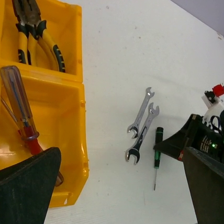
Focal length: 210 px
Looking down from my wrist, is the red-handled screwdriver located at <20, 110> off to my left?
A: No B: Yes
B
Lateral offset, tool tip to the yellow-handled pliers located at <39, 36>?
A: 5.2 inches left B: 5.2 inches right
A
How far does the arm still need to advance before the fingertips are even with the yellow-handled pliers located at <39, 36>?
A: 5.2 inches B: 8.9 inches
B
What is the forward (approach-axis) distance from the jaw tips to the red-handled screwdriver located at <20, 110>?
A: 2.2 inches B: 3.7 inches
B
